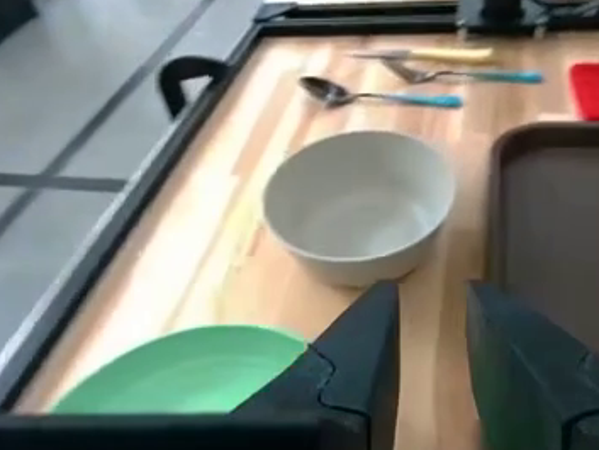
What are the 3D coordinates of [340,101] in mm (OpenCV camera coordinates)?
(53, -157, 694)

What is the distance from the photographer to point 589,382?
61 mm

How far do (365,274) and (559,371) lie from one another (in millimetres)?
377

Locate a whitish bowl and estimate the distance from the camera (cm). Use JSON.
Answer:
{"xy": [358, 206], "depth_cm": 55.3}

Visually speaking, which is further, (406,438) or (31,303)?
(31,303)

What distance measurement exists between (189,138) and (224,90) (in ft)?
0.353

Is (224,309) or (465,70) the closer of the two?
(224,309)

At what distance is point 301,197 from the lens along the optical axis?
53.2cm

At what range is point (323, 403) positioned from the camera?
0.062m

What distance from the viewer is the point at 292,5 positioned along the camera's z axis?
35.11 inches

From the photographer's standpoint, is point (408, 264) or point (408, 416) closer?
point (408, 416)

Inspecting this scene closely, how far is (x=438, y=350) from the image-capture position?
1.368ft

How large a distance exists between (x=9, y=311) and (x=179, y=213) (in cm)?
151.1

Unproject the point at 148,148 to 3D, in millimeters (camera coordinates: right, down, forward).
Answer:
(-608, -316, 2383)

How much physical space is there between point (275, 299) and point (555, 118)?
37.8 centimetres

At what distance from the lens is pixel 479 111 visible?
0.628 m

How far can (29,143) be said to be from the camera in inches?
102.57

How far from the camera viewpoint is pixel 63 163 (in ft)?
7.993
